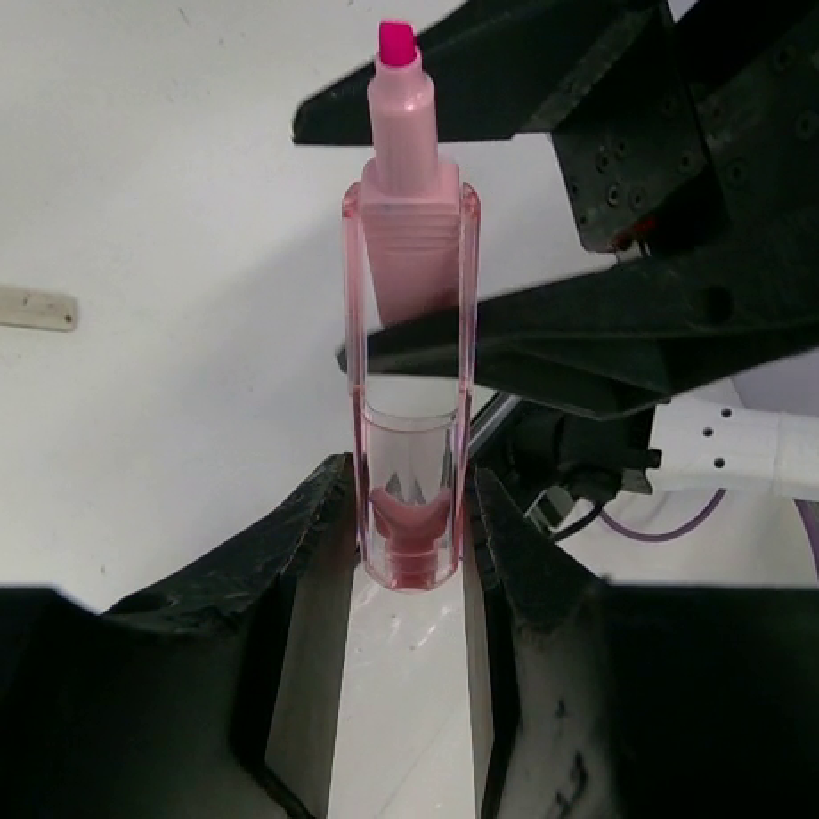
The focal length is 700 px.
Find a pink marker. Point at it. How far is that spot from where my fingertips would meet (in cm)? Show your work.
Where the fingertips would meet: at (409, 476), depth: about 14.9 cm
Pink marker: at (412, 218), depth: about 12.9 cm
Ahead = object depth - fingertip depth = 12.9 - 14.9 = -2.0 cm
Right of the fingertips: about 0.1 cm
Down from the fingertips: about -5.0 cm
Total distance = sqrt(ahead^2 + right^2 + down^2) = sqrt((-2.0)^2 + 0.1^2 + (-5.0)^2) = 5.4 cm
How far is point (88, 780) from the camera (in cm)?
4.3
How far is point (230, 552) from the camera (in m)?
0.094
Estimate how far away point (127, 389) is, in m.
0.438
